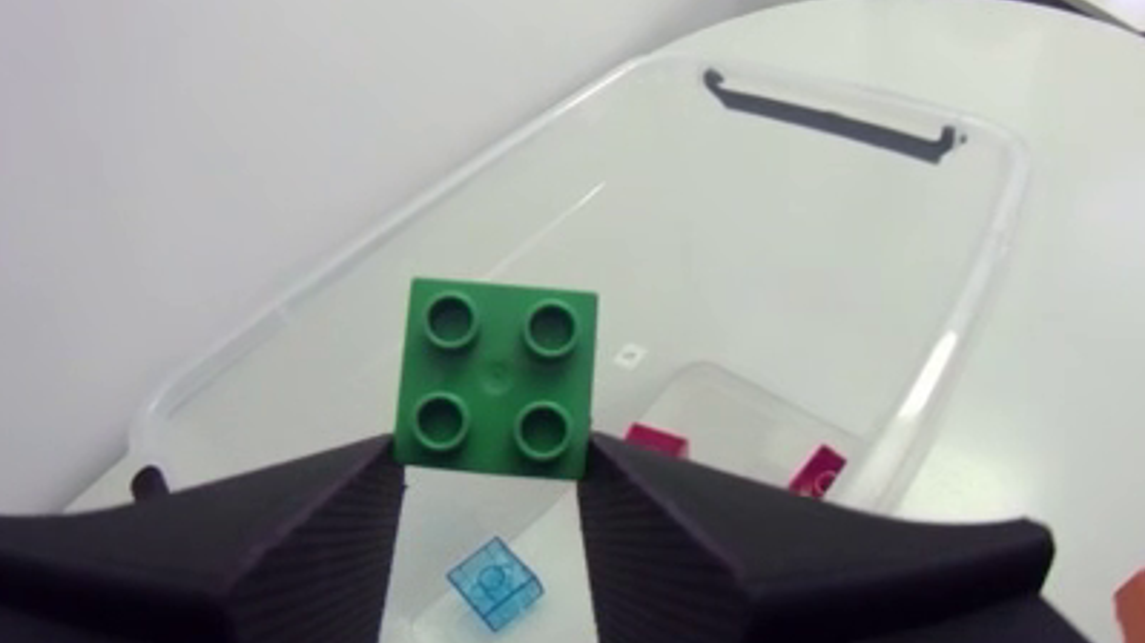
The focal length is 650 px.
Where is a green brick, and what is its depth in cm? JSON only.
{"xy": [506, 377], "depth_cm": 10.3}
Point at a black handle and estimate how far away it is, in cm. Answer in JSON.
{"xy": [876, 136], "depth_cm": 22.2}
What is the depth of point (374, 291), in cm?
23.5
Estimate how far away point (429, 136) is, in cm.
59.1
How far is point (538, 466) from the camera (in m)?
0.099
